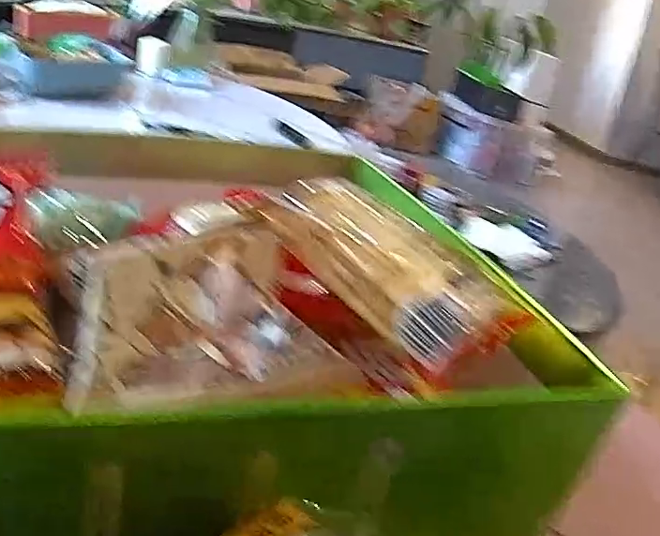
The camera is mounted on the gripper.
[request] At what distance from the camera does the point at x=167, y=27 appear (mm)?
[reply] 1195
[request] Distance of the point at x=594, y=137 from the lens (mm)?
[reply] 4058
[request] What's the z-distance of the point at x=508, y=45 from the camera (mm)?
[reply] 2919
[request] Can you tell how far the point at x=354, y=257 is from the camera (mm)?
[reply] 213
[request] Please tell me the depth of the point at x=45, y=318 as seen from the camera. Measure in mm.
[reply] 173
[request] Give me the depth of the point at x=122, y=184. Measure in mm.
[reply] 312
[request] Guess how far the point at x=111, y=358 is from the lens. Measure in mm.
[reply] 166
[request] I'd like to know the distance between the point at x=111, y=358 and the point at x=508, y=45. Measure in mm.
[reply] 3055
